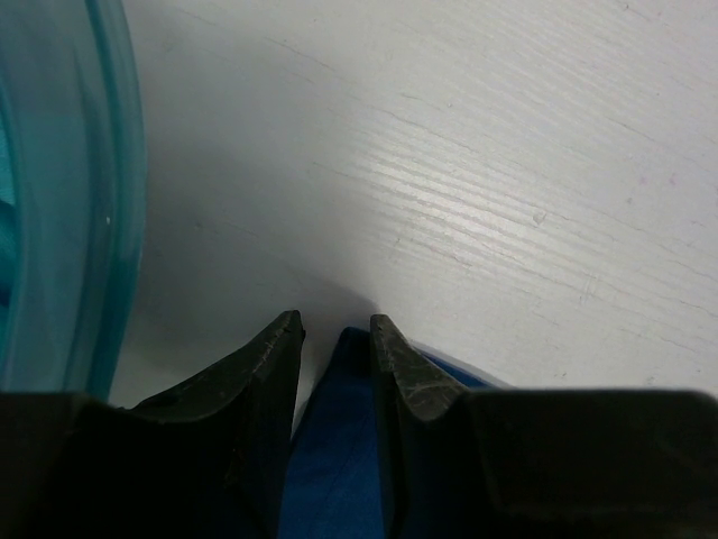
I'm trying to figure out if the spot at pixel x=401, y=514 or the spot at pixel x=19, y=63 is closer to the camera. Which?
a. the spot at pixel x=19, y=63 b. the spot at pixel x=401, y=514
b
I need to know: is the spot at pixel x=103, y=243 over 0.06 m from the camera?
a. No b. Yes
b
Would the spot at pixel x=668, y=307 be farther from the viewpoint than the spot at pixel x=54, y=130?
a. No b. Yes
b
Could you work out the distance between the spot at pixel x=401, y=514 and the spot at pixel x=103, y=243?
a. 0.264 m b. 0.056 m c. 0.572 m d. 0.122 m
d
From where this photo was taken, how far away is the spot at pixel x=552, y=153?
a. 0.351 m b. 0.092 m c. 0.144 m d. 0.225 m
c
Depth estimate for the spot at pixel x=66, y=54, please.
a. 0.048 m b. 0.077 m c. 0.124 m
c
